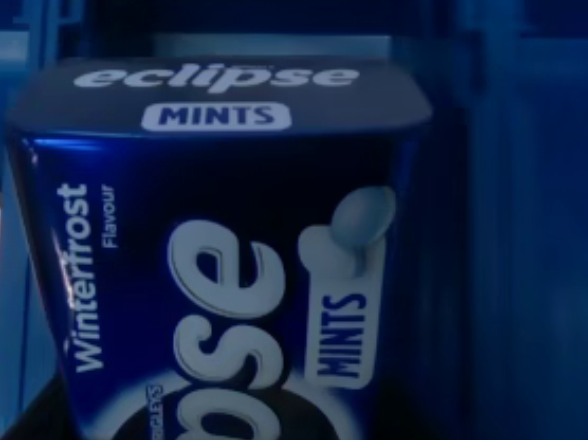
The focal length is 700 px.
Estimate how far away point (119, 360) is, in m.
0.067
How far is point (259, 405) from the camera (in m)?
0.068
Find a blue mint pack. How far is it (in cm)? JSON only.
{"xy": [210, 172], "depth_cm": 5.9}
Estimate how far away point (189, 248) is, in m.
0.062
